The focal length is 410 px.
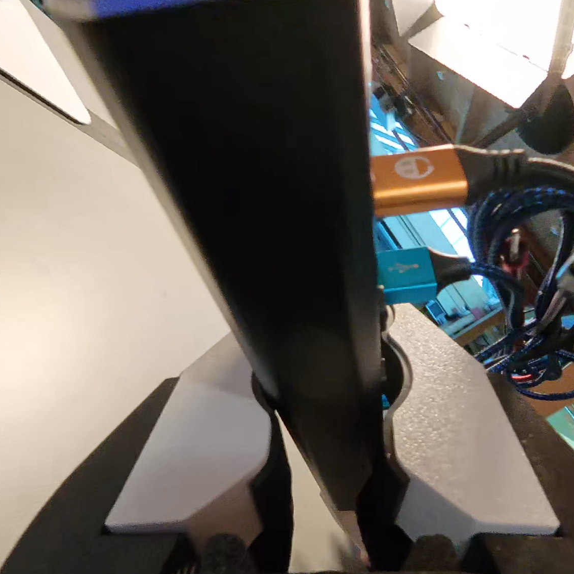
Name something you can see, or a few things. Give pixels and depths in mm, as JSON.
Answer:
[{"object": "black hub", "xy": [243, 180], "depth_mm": 47}, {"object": "blue plug", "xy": [406, 273], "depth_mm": 98}, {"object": "orange plug", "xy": [418, 183], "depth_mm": 73}]

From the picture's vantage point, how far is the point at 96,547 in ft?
0.197

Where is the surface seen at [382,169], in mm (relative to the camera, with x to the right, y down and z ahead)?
(18, -21, 75)

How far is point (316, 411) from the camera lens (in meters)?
0.083

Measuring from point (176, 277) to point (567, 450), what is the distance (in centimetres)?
29.2

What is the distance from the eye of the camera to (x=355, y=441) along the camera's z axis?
0.093m

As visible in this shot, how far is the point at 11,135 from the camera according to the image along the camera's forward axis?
25.2 cm

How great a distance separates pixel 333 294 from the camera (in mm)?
59

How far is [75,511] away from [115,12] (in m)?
0.068

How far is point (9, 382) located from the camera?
0.476ft

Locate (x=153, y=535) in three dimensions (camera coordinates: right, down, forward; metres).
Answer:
(-0.020, 0.038, 0.061)

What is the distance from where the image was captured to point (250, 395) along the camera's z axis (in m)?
0.087

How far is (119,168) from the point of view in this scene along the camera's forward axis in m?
0.366
